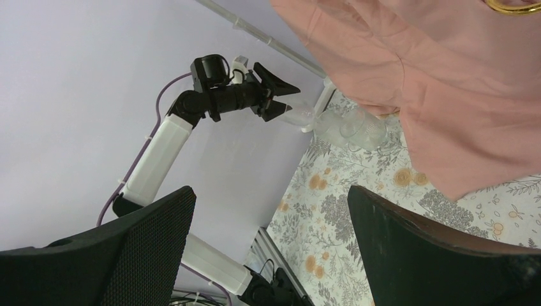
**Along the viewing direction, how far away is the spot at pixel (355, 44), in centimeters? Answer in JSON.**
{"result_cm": 50.6}

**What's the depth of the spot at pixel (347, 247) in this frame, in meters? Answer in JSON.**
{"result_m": 0.586}

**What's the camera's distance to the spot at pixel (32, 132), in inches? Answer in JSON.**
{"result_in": 26.1}

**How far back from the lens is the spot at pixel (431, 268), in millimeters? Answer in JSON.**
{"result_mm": 71}

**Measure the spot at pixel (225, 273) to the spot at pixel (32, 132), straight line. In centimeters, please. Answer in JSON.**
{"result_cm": 58.1}

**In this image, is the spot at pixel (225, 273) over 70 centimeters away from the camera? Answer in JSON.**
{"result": false}

